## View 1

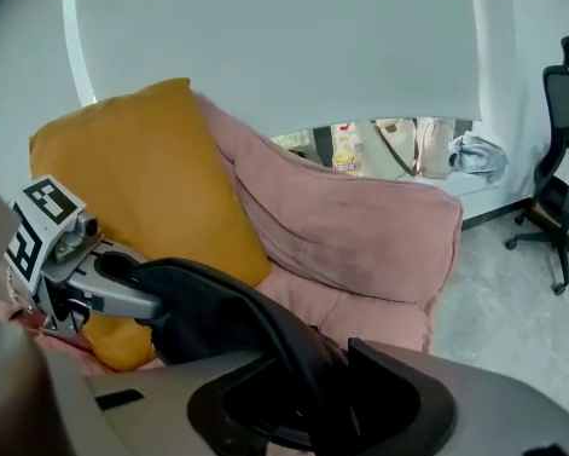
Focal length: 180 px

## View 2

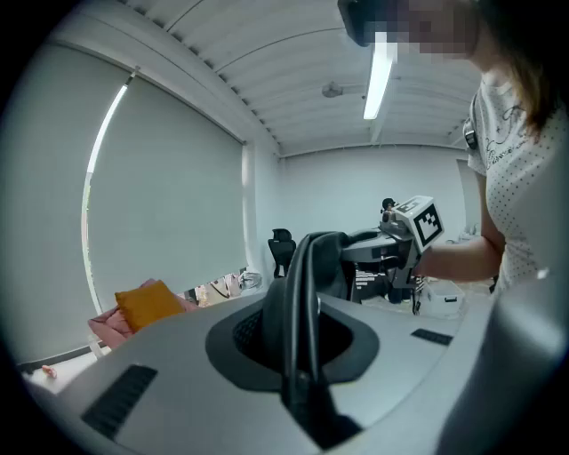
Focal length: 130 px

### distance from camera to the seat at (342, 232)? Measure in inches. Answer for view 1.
9.3

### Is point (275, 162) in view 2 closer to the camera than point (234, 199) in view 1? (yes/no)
No

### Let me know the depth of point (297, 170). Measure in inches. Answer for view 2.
121.7

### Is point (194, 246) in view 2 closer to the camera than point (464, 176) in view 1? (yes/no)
No

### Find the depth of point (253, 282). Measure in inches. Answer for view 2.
69.9

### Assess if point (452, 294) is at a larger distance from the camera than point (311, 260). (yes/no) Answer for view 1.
Yes

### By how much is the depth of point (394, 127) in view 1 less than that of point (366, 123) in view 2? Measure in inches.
58.0

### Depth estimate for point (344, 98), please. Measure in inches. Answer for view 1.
24.7

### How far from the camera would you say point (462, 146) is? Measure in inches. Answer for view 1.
26.9

